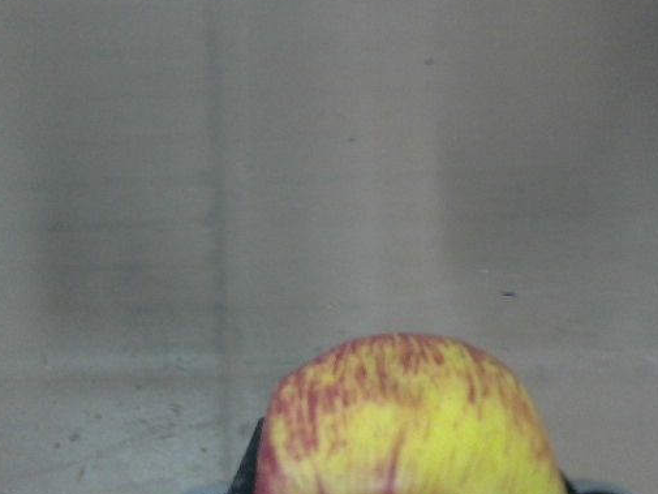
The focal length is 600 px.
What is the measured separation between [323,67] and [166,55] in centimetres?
7.5

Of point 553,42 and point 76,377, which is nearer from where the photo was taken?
point 553,42

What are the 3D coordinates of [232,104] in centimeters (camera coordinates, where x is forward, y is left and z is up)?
(28.4, 4.6, 6.7)

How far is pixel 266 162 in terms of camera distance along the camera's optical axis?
287 mm

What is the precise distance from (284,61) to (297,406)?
0.198 metres

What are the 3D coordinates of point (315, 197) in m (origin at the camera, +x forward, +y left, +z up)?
(0.287, 0.006, 0.024)

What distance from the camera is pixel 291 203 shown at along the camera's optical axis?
28.8 cm

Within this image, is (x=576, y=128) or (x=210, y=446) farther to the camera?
(x=210, y=446)

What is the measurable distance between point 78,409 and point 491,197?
0.228m

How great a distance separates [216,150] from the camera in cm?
28.7

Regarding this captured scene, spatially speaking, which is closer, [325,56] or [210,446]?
[325,56]

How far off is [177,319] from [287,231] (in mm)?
69

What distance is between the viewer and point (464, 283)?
11.36 inches

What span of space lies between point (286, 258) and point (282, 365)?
0.053m

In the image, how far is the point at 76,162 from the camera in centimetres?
29.1

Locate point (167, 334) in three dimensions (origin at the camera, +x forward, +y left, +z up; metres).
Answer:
(0.299, 0.079, -0.043)

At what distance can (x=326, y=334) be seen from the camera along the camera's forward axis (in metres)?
0.295

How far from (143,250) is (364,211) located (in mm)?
108

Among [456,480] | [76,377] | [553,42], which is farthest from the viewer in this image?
[76,377]

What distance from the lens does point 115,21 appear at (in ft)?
0.927

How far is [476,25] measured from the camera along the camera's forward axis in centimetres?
27.4

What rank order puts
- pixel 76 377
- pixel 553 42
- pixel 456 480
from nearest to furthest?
1. pixel 456 480
2. pixel 553 42
3. pixel 76 377

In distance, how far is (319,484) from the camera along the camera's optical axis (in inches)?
4.29
